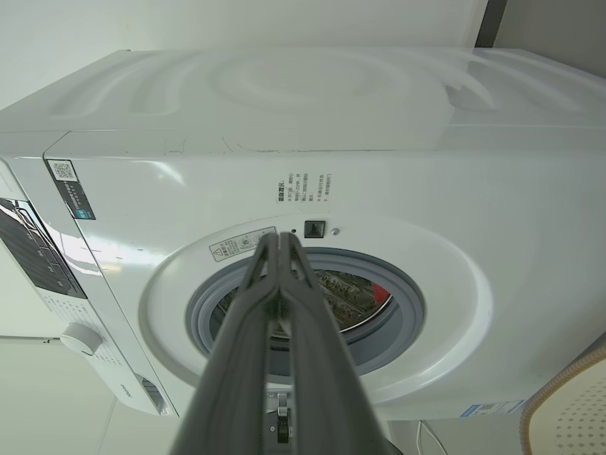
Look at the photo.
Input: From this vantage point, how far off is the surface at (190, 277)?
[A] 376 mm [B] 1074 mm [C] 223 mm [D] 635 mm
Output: [A]
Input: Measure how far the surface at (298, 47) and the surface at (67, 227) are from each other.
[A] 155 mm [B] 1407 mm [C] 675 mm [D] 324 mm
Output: [C]
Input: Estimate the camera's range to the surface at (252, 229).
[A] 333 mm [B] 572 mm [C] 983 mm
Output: [A]
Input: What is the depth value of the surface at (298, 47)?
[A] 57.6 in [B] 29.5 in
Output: [B]
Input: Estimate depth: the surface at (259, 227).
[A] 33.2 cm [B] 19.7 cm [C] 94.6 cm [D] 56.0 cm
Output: [A]
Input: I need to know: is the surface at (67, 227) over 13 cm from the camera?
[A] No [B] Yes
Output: [B]
